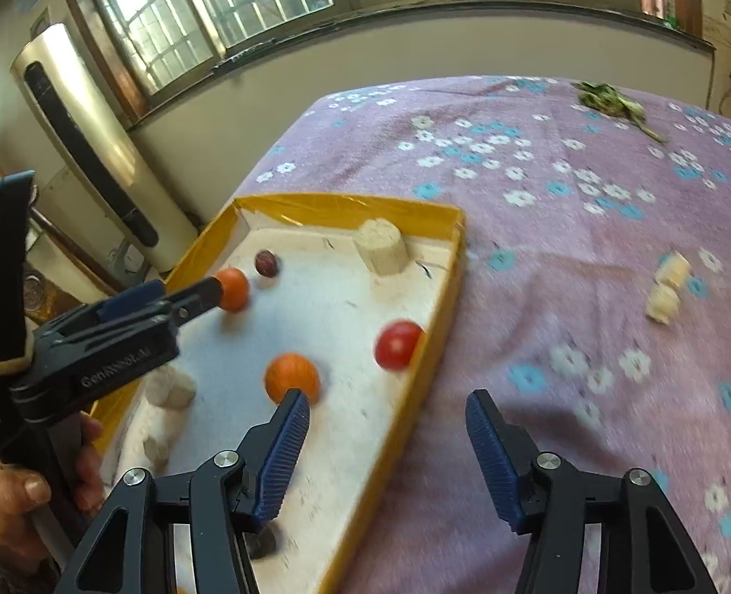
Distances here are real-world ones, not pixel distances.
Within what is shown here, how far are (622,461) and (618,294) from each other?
11.2 centimetres

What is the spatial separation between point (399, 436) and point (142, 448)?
0.716 ft

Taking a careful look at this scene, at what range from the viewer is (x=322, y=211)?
0.901 ft

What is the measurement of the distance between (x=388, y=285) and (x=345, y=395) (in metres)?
0.085

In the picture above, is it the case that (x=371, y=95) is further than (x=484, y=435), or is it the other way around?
(x=371, y=95)

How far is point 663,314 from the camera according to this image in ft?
0.476

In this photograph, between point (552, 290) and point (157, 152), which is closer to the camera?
point (552, 290)

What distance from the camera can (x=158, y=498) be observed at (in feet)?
0.202

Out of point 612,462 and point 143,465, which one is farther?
point 143,465

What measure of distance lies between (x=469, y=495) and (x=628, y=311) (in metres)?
0.155

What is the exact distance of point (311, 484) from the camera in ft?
0.553

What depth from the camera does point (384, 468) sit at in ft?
0.463

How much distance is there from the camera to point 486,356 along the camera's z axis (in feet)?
0.611

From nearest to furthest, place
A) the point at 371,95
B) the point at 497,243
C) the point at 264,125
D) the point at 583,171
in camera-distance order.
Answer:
the point at 497,243 < the point at 583,171 < the point at 371,95 < the point at 264,125

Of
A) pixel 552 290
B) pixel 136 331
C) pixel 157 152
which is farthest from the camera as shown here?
pixel 157 152

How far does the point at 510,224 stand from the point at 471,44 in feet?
3.336

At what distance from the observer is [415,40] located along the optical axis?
0.870 m

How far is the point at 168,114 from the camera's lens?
50.21 inches

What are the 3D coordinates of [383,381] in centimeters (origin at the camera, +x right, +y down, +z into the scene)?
(1.1, 5.1, 19.7)

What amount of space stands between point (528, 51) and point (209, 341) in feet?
3.963

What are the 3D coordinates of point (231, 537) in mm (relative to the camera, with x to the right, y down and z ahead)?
(-29, 49, 50)

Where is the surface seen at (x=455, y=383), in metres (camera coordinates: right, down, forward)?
(0.052, 0.050, 0.182)

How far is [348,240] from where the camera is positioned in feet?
0.908
